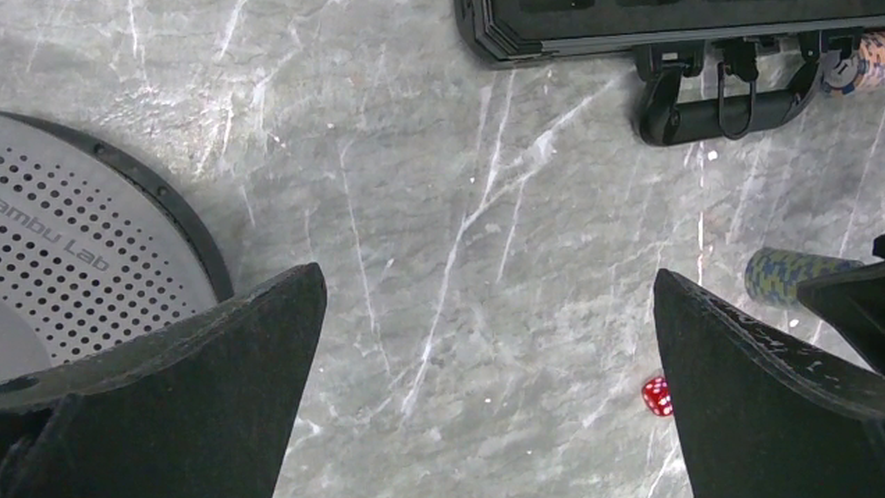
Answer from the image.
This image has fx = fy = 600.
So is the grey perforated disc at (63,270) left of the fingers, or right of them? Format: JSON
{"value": "left"}
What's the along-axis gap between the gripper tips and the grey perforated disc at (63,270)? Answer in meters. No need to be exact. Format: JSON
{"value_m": 0.03}
